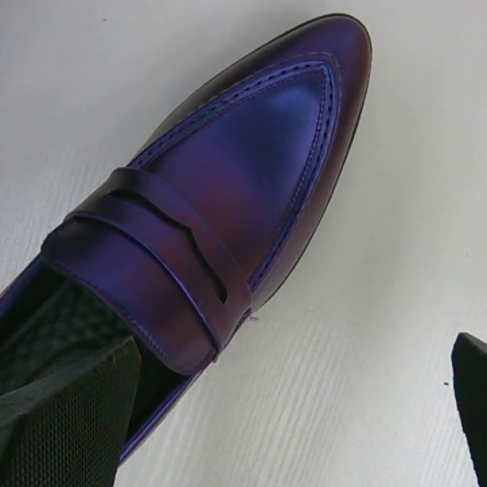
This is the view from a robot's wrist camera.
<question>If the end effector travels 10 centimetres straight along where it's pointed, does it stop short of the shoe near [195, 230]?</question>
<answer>No.</answer>
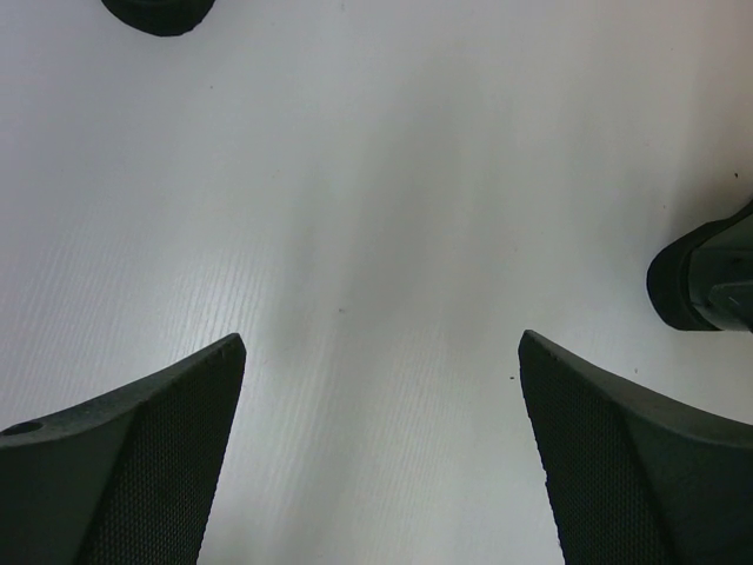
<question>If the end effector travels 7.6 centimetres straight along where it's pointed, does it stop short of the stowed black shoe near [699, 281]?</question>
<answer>Yes.</answer>
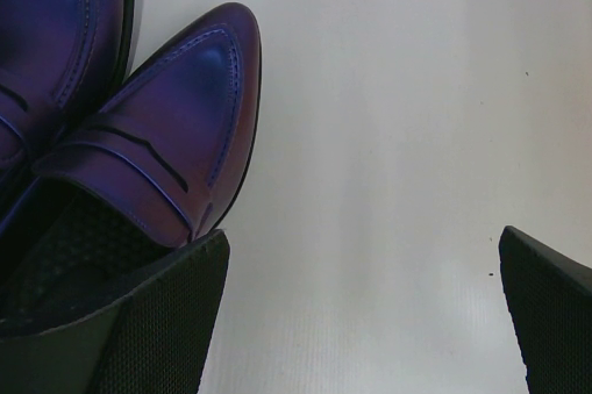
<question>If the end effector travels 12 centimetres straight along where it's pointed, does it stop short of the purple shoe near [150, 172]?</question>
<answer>No.</answer>
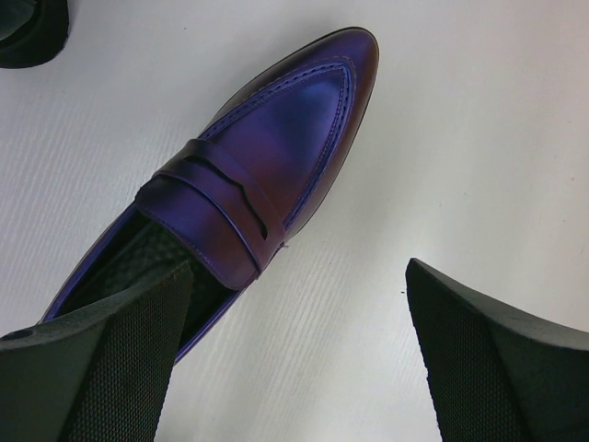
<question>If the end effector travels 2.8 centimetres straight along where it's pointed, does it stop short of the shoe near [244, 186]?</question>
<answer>Yes.</answer>
